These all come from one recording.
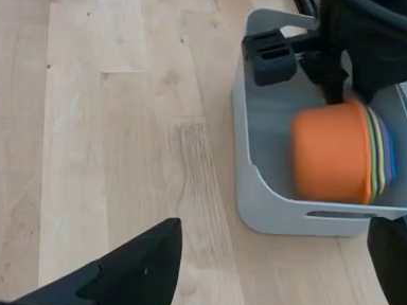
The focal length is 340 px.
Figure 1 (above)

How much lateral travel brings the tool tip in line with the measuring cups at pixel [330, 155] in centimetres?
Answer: Right 5.6 centimetres.
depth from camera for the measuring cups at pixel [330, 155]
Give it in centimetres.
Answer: 25.8 centimetres.
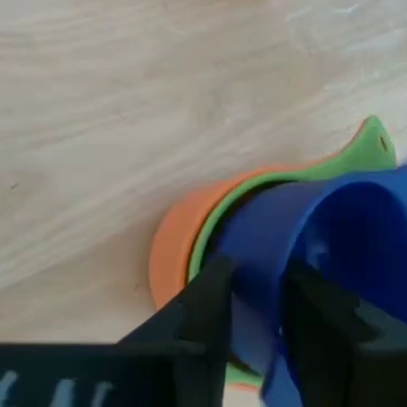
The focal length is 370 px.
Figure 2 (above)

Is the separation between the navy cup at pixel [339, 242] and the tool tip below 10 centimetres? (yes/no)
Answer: Yes.
